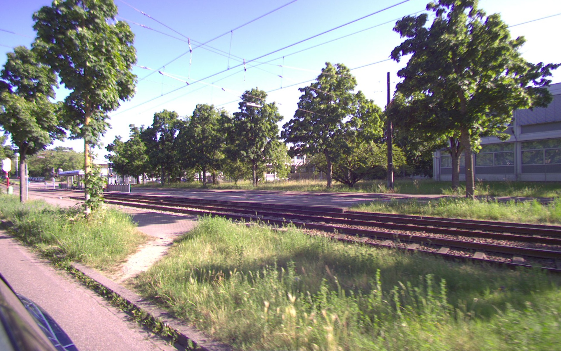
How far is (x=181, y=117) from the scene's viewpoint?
171ft

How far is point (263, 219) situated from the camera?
36.7 ft

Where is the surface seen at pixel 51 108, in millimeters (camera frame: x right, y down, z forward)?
(-10481, -3013, 13598)

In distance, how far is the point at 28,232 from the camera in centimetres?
800

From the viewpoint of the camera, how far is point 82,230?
7.74 m

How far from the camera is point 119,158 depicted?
222 feet

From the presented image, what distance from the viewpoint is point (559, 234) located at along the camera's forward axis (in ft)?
26.1

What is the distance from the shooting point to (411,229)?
9.06 m

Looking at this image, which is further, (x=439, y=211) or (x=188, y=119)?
(x=188, y=119)

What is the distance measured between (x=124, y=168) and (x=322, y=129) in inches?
2380

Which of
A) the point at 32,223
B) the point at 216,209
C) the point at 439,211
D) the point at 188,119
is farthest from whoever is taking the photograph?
the point at 188,119

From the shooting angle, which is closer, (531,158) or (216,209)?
(216,209)

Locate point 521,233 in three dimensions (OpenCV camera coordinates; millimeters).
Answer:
(7048, 1653, 8379)

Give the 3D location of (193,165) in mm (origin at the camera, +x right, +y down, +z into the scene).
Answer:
(-12886, -1364, 45557)

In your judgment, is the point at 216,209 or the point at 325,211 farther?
the point at 216,209

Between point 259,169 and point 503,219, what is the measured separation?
33854 mm

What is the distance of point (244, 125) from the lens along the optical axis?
36215 mm

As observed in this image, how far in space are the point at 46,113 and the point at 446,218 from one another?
17617 millimetres

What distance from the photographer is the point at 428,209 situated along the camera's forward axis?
11536mm

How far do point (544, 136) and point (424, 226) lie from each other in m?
29.0

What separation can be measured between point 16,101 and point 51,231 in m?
9.72

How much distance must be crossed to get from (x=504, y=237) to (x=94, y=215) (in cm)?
1072

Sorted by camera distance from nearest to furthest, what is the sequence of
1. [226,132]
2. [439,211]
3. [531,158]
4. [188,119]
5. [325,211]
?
[439,211] → [325,211] → [531,158] → [226,132] → [188,119]
